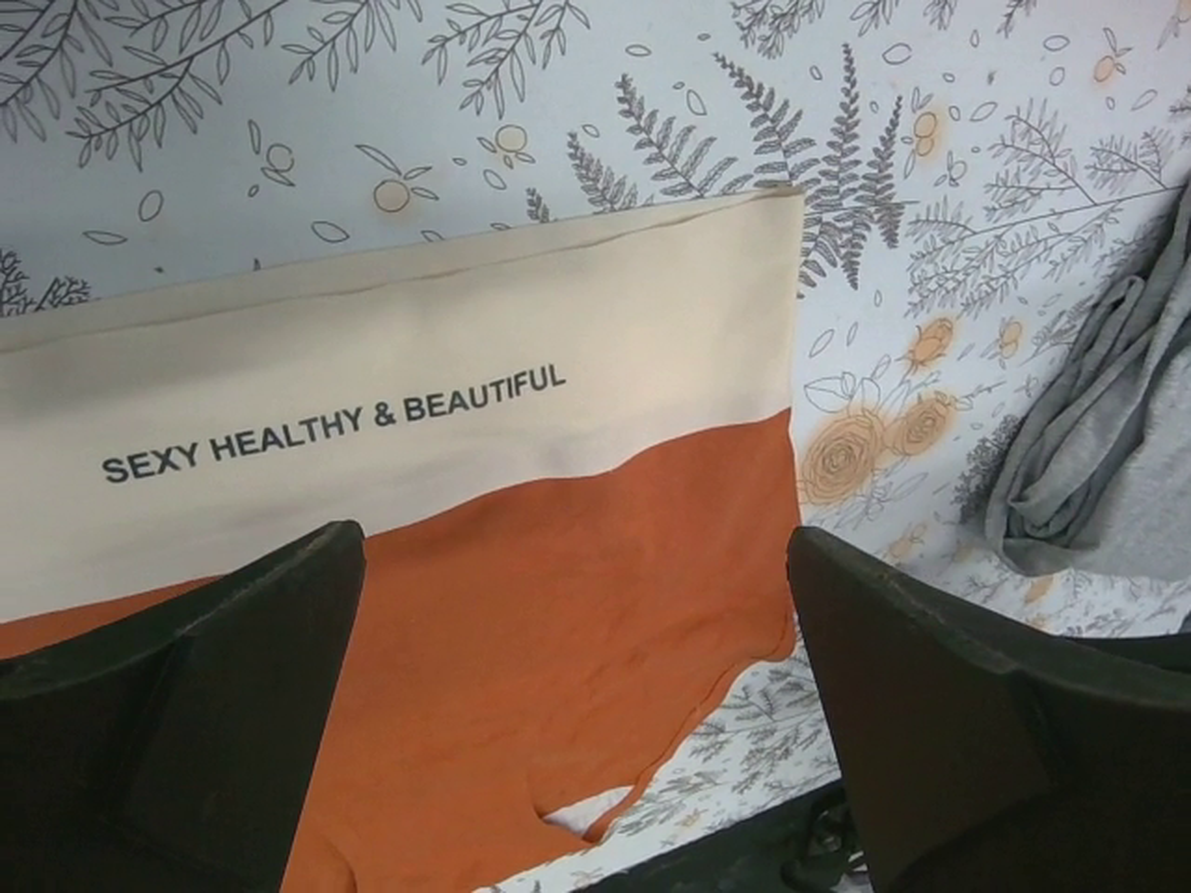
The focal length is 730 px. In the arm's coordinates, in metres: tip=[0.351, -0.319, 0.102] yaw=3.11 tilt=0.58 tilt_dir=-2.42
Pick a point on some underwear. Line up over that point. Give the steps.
Underwear: pixel (544, 413)
Where the gripper would land: (459, 395)
Gap right in the image ≈ 0.026 m
Gap up in the image ≈ -0.011 m
Image right, in the arm's axes = (cos(yaw), sin(yaw)) = (cos(3.11), sin(3.11)) = (-1.000, 0.032)
Image up, in the arm's axes = (-sin(yaw), cos(yaw)) = (-0.032, -1.000)
Move = gap right · image right + gap up · image up = 0.026 · (-1.000, 0.032) + (-0.011) · (-0.032, -1.000) = (-0.026, 0.012) m
Target = tip + move = (0.351, -0.319) + (-0.026, 0.012) = (0.325, -0.307) m
Length of the move = √((-0.026)² + 0.012²) = 0.029 m
Already lined up (within 0.02 m)? 0.029 ≥ 0.02, so no
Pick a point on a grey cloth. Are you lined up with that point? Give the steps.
Grey cloth: pixel (1093, 482)
Where the gripper would land: (459, 395)
Gap right in the image ≈ 0.264 m
Gap up in the image ≈ -0.073 m
Image right, in the arm's axes = (cos(yaw), sin(yaw)) = (cos(3.11), sin(3.11)) = (-1.000, 0.032)
Image up, in the arm's axes = (-sin(yaw), cos(yaw)) = (-0.032, -1.000)
Move = gap right · image right + gap up · image up = 0.264 · (-1.000, 0.032) + (-0.073) · (-0.032, -1.000) = (-0.262, 0.081) m
Target = tip + move = (0.351, -0.319) + (-0.262, 0.081) = (0.089, -0.238) m
Length of the move = √((-0.262)² + 0.081²) = 0.274 m
Lined up (within 0.02 m)? 0.274 ≥ 0.02, so no
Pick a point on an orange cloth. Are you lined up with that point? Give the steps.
Orange cloth: pixel (551, 627)
Where the gripper would land: (459, 395)
Gap right in the image ≈ 0.027 m
Gap up in the image ≈ -0.098 m
Image right, in the arm's axes = (cos(yaw), sin(yaw)) = (cos(3.11), sin(3.11)) = (-1.000, 0.032)
Image up, in the arm's axes = (-sin(yaw), cos(yaw)) = (-0.032, -1.000)
Move = gap right · image right + gap up · image up = 0.027 · (-1.000, 0.032) + (-0.098) · (-0.032, -1.000) = (-0.024, 0.099) m
Target = tip + move = (0.351, -0.319) + (-0.024, 0.099) = (0.327, -0.220) m
Length of the move = √((-0.024)² + 0.099²) = 0.102 m
Lined up (within 0.02 m)? 0.102 ≥ 0.02, so no
